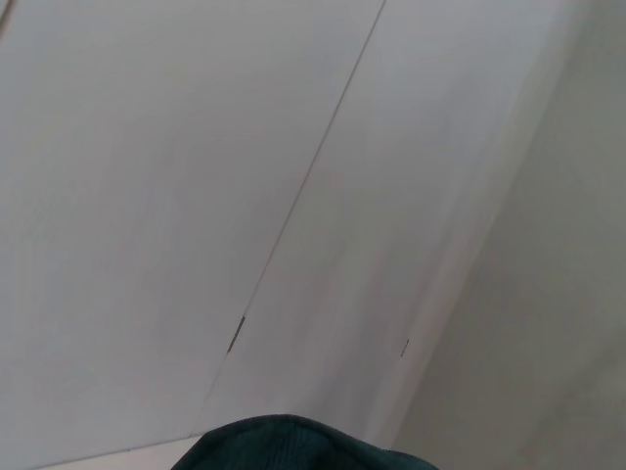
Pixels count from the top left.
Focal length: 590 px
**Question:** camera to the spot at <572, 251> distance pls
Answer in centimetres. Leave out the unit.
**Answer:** 151.8

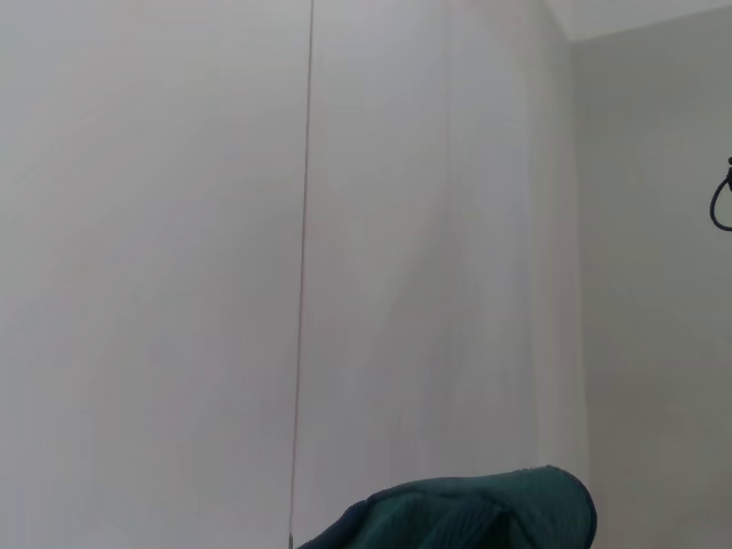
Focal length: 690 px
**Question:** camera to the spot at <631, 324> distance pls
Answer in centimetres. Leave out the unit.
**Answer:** 154.1

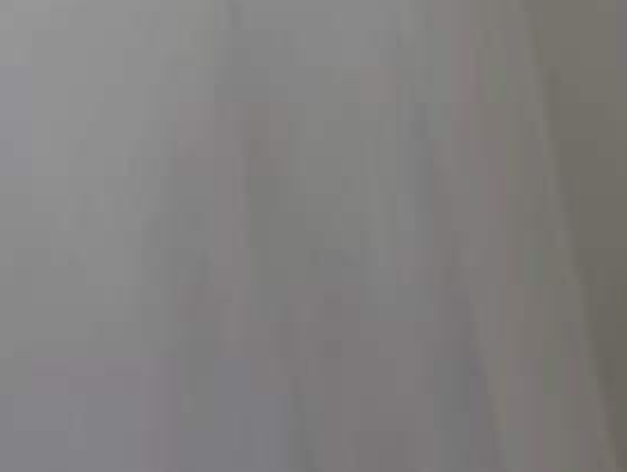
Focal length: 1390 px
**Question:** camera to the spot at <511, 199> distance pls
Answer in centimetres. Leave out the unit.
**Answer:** 145.9

